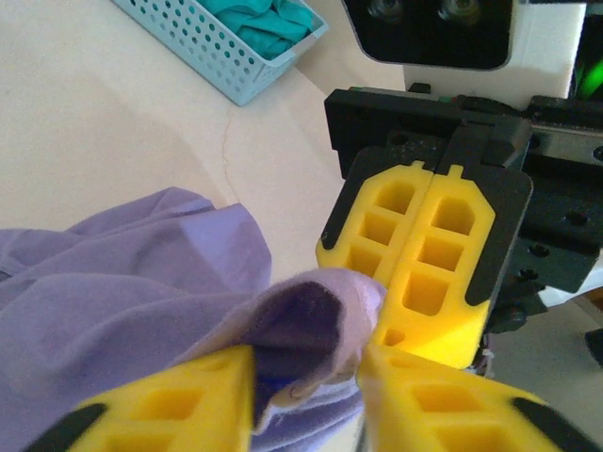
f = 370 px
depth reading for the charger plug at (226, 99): No charger plug in view
basket position in the image: (207, 57)
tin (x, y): Tin not visible
